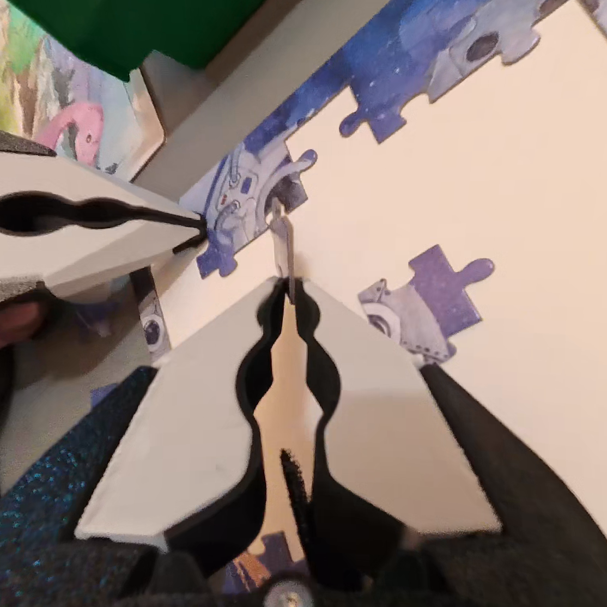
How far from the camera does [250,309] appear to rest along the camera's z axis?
0.115 metres

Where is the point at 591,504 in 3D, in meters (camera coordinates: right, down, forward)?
(0.073, 0.051, 0.109)

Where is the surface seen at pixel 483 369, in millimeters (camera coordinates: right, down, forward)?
(52, 20, 128)

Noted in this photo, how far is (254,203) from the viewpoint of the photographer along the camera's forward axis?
182 millimetres

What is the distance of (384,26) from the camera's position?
157 mm

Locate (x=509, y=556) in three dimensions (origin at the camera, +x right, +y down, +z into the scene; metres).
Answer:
(0.028, 0.035, 0.059)

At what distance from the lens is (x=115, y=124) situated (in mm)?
245

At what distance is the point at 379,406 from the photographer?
3.32 inches

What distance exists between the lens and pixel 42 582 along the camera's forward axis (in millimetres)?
55

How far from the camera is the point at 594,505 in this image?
10.9cm

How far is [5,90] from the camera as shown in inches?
13.04

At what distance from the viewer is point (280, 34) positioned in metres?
0.184
